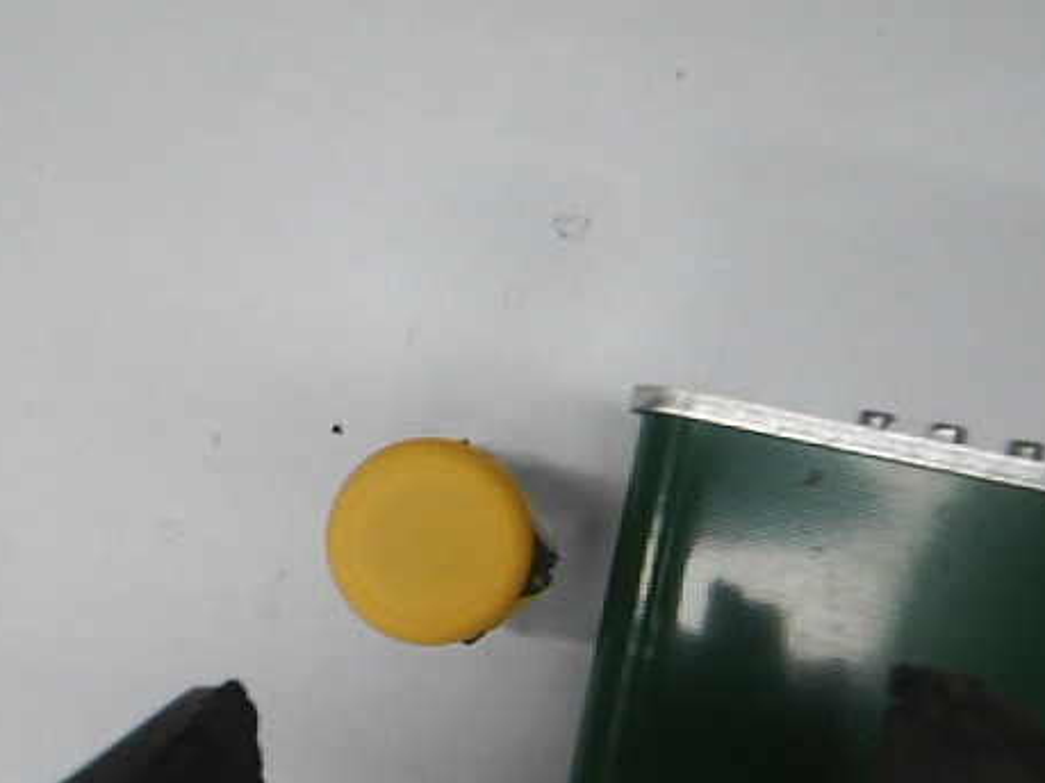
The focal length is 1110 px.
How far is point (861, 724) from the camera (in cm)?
20.6
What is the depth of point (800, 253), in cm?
27.8
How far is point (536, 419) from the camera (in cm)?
27.8
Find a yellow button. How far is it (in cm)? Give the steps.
Location: (433, 536)
Edges: (326, 541), (533, 541)
Size in pixels = 533 − 326 = 207 px
Physical size ≈ 3.8 cm
Distance from the camera = focal length × physical size / size in pixels = 1110 × 3.8 / 207 = 20.4 cm
